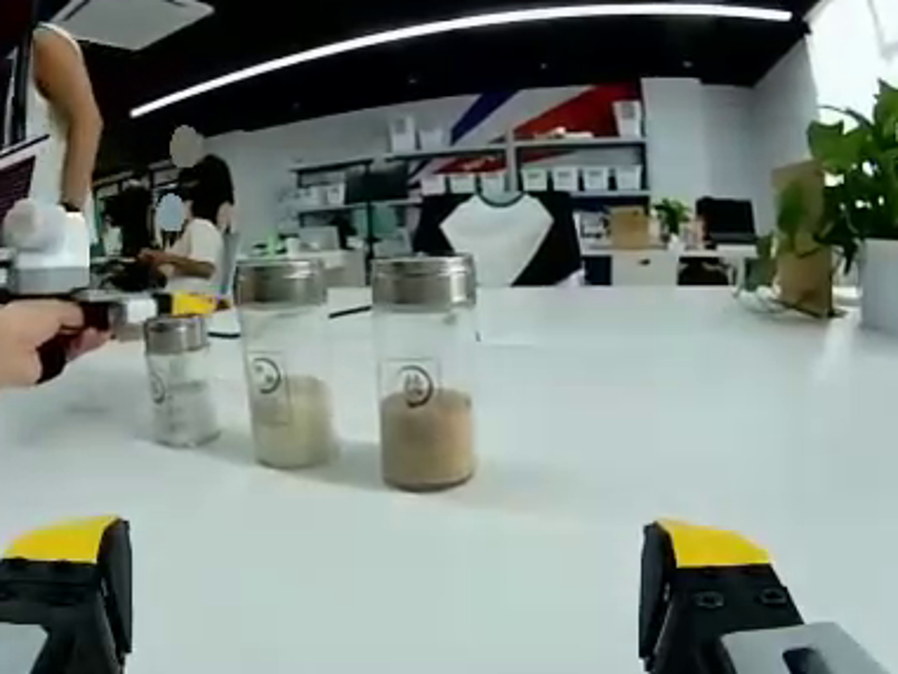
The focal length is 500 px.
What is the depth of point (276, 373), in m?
0.277
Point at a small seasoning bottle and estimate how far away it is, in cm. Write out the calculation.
Pixel: (284, 291)
Opposite edges: (245, 366), (325, 361)
Span in pixels = √((325 - 245)² + (366 - 361)²) = 80 px
True span ≈ 4.7 cm
Distance from the camera = focal length × true span / span in pixels = 500 × 4.7 / 80 = 29.4 cm
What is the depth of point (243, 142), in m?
5.137
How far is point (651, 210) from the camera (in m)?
2.724
